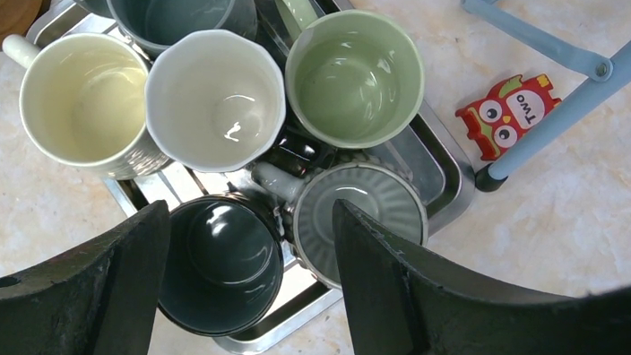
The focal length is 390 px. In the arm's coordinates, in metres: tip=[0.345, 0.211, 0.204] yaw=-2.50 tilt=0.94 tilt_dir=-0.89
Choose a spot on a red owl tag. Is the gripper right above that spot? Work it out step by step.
Red owl tag: at (508, 111)
Spot straight below the gripper: (266, 192)
Offset right in the picture ≈ 0.191 m
Offset up in the picture ≈ 0.064 m
Picture right, in the arm's axes = (cos(yaw), sin(yaw)) = (cos(-2.50), sin(-2.50)) = (-0.801, -0.598)
Picture up, in the arm's axes = (-sin(yaw), cos(yaw)) = (0.598, -0.801)
Move = offset right × picture right + offset up × picture up = 0.191 × (-0.801, -0.598) + 0.064 × (0.598, -0.801) = (-0.115, -0.165) m
Target = tip + move = (0.345, 0.211) + (-0.115, -0.165) = (0.230, 0.046) m
Length of the move = √((-0.115)² + (-0.165)²) = 0.201 m
Lined up (within 0.02 m)? 0.201 ≥ 0.02, so no
